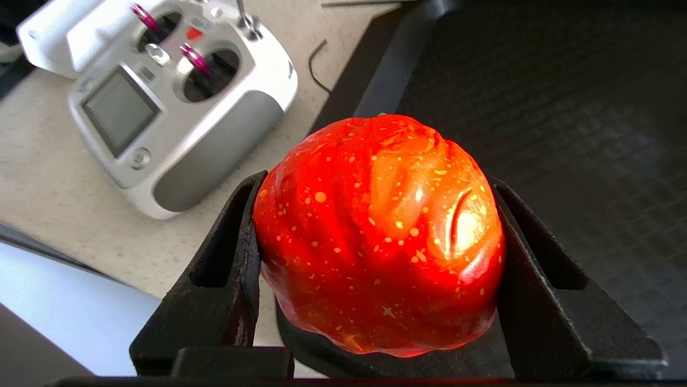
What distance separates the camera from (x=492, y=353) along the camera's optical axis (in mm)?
177

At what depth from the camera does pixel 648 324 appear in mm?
165

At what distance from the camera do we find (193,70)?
0.858ft

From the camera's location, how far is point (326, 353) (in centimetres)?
19.1

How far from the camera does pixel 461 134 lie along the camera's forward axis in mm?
235

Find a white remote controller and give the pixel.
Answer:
[161, 101]

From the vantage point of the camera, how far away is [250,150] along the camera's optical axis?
0.287 meters

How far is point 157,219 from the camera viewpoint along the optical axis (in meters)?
0.260

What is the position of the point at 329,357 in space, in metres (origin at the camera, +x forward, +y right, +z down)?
(0.190, -0.008, 0.089)

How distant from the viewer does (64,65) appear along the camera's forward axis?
1.216ft

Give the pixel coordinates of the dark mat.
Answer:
[564,107]

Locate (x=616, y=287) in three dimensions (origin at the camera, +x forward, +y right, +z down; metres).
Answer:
(0.175, 0.139, 0.047)

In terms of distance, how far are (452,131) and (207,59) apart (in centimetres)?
18.9
